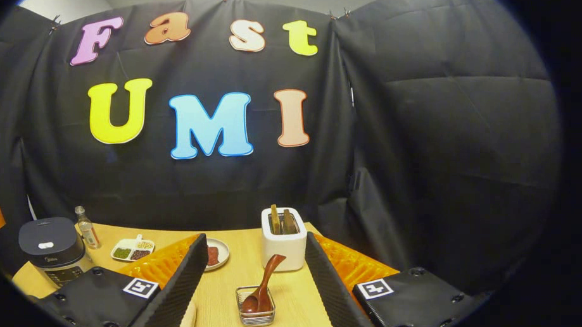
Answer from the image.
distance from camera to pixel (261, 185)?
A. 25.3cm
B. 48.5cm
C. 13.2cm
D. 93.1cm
D
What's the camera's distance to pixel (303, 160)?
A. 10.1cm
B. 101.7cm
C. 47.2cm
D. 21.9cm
B
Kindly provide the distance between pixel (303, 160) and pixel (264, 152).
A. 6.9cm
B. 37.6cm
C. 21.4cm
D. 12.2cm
C
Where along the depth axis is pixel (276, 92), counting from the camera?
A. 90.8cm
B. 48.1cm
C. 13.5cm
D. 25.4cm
A
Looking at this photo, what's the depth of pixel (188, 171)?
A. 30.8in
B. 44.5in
A
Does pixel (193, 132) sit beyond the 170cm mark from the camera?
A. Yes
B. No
B
